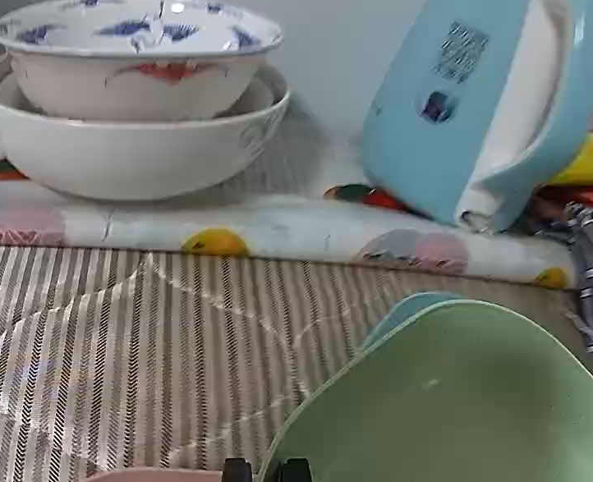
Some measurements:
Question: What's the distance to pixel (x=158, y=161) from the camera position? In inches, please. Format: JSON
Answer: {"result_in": 9.6}

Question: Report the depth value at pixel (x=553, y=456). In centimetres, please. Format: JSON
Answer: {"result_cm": 15.1}

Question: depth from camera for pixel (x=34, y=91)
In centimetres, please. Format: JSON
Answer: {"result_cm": 24.1}

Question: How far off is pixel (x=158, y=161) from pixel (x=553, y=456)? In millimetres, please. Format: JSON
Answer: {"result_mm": 217}

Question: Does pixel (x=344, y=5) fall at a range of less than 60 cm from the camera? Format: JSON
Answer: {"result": true}

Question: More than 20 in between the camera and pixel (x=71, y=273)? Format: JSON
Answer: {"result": false}

